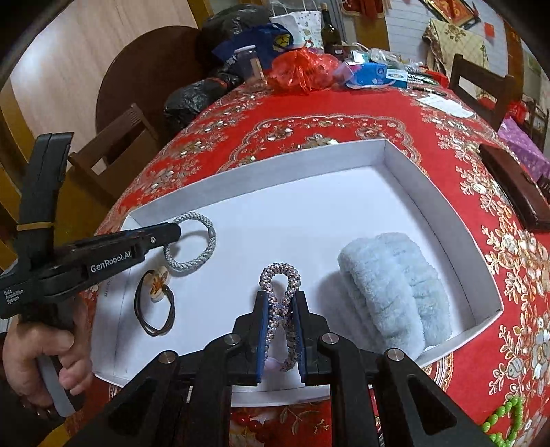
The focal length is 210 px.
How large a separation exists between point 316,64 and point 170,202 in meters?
0.537

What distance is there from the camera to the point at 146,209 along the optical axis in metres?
0.237

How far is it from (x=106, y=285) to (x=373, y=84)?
0.698 metres

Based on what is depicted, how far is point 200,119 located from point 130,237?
0.571 meters

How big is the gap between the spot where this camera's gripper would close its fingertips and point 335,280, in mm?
49

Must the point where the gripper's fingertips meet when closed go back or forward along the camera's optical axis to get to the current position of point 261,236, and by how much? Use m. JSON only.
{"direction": "forward", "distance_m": 0.066}

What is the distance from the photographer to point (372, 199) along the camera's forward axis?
190 millimetres

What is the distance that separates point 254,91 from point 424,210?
2.252 feet

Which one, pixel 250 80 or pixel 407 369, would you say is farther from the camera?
pixel 250 80

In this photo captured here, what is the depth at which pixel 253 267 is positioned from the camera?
0.176 metres

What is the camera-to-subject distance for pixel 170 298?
171 mm

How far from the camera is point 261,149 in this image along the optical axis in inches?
11.93

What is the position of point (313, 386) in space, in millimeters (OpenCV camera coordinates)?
(23, 90, 111)

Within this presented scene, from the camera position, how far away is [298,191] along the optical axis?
0.219 m

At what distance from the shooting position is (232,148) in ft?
1.085

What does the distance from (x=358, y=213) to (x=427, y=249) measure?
0.235 feet

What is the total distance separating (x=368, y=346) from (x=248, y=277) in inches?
4.18

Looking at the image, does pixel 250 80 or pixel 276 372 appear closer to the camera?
pixel 276 372

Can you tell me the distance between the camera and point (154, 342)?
153 mm

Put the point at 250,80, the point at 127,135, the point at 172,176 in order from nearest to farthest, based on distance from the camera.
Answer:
the point at 172,176
the point at 250,80
the point at 127,135

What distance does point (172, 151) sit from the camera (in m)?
0.420

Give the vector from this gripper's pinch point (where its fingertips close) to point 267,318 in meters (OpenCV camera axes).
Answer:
(-0.006, -0.001, -0.032)

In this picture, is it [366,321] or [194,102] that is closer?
[366,321]

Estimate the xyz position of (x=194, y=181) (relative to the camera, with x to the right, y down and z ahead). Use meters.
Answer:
(-0.125, -0.096, 0.297)

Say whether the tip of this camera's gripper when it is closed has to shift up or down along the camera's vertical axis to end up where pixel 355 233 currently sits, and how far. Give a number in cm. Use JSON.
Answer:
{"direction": "up", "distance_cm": 4.6}

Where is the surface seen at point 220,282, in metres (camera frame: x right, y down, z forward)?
(-0.047, 0.032, 0.175)

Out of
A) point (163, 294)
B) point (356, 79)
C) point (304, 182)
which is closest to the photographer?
point (163, 294)
